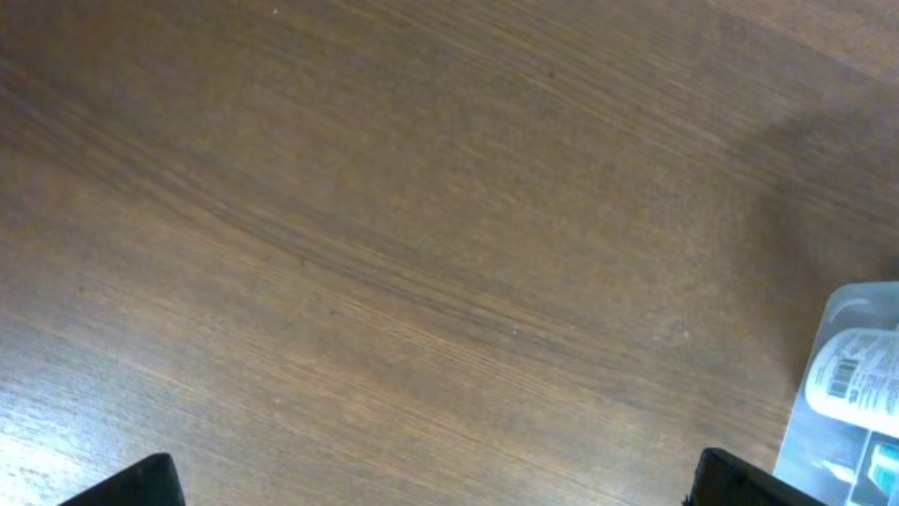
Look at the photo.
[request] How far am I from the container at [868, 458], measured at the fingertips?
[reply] 39.1 centimeters.
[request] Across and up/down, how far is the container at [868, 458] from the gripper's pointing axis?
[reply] 28.7 centimeters right; 18.1 centimeters down.
